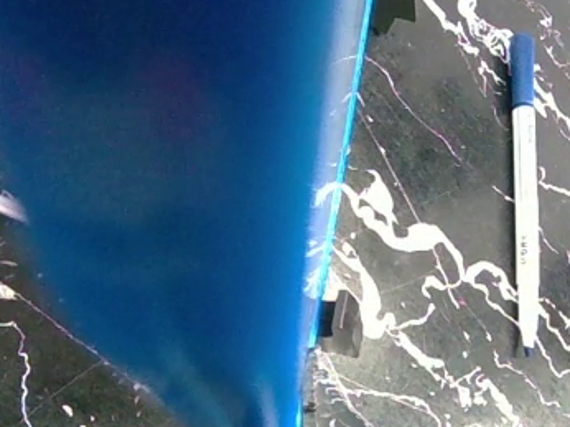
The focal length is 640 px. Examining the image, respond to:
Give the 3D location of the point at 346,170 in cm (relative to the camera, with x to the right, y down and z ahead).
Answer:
(2.4, -1.7, 25.5)

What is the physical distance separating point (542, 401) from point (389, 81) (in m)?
0.163

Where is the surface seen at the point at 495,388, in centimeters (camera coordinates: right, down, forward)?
(9.2, 7.7, 27.9)

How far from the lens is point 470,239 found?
287mm

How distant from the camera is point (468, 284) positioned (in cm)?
28.1

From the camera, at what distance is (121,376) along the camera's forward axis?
19.4cm

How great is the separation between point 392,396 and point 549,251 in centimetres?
25.4

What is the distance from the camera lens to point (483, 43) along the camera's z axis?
0.315 metres

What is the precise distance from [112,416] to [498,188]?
10.21 inches

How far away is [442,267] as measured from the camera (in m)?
0.274

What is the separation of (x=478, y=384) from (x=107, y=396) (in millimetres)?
161

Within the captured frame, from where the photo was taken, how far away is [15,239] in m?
0.184

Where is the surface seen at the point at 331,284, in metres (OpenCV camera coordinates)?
(0.018, 0.027, 0.241)

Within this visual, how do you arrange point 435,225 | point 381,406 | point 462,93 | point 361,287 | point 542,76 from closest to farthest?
point 381,406 → point 361,287 → point 435,225 → point 462,93 → point 542,76

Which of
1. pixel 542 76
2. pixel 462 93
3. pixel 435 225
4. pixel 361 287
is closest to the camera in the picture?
pixel 361 287

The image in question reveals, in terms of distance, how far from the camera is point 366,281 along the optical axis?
0.251 meters

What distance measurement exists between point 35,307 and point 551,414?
0.236 m

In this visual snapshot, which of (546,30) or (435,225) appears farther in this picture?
(546,30)

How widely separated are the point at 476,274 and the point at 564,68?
14.1cm

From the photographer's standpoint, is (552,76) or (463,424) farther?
(552,76)

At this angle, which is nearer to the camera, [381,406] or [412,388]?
[381,406]

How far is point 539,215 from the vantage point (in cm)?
31.7

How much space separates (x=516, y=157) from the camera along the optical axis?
311 millimetres
